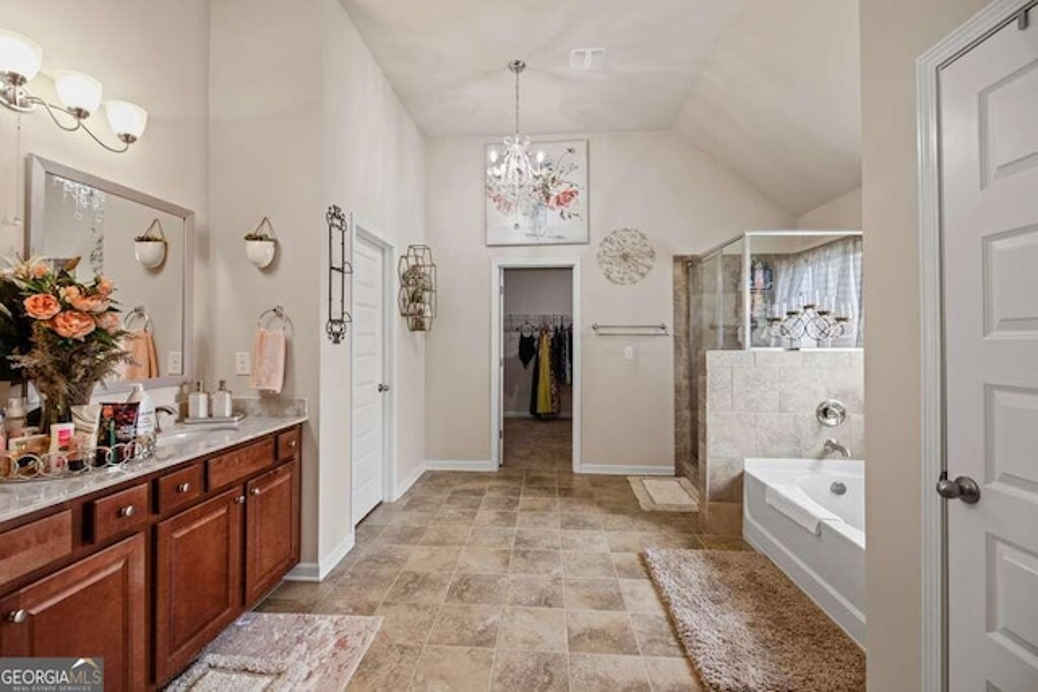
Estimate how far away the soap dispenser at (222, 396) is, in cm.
223.2
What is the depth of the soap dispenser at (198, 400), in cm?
218.9
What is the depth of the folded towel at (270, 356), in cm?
231.4
